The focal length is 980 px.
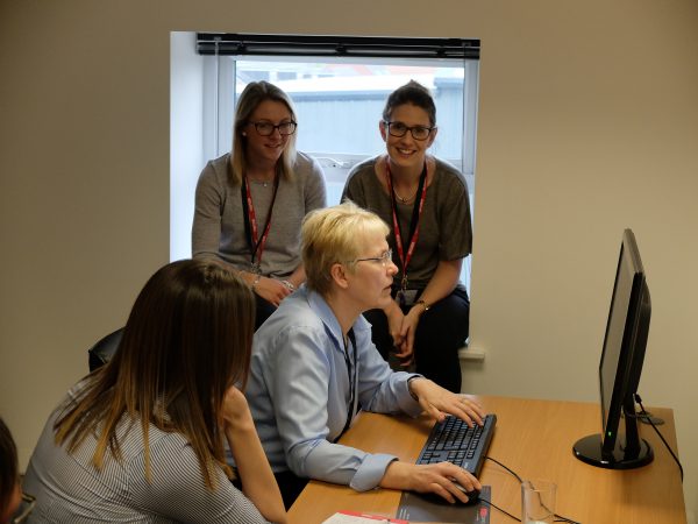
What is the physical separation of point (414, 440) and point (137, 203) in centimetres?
209

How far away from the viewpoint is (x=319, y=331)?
2393 millimetres

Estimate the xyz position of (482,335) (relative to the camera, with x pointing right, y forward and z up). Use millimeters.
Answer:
(538, 3945, -298)

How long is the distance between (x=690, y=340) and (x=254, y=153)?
186 centimetres

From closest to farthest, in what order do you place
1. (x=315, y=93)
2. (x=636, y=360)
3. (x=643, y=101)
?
1. (x=636, y=360)
2. (x=643, y=101)
3. (x=315, y=93)

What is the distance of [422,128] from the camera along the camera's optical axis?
3.79 metres

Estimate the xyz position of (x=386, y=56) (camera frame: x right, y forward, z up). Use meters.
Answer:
(0.17, 4.28, 0.90)

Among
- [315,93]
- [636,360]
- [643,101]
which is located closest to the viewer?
[636,360]

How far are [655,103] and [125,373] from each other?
258 cm

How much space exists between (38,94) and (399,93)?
151cm

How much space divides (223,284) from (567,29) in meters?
2.32

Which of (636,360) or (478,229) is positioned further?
(478,229)

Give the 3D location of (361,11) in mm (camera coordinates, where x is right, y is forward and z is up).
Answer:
(48, 3811, 978)

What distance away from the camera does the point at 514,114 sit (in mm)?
3779

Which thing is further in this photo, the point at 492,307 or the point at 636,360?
the point at 492,307

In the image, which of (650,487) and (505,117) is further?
(505,117)

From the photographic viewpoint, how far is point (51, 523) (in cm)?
173

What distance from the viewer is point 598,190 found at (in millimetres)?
3771

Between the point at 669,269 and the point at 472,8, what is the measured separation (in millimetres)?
1253

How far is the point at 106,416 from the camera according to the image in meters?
1.77

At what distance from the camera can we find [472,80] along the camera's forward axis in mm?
4270

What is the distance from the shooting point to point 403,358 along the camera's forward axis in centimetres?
374

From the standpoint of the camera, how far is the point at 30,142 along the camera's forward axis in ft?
13.4
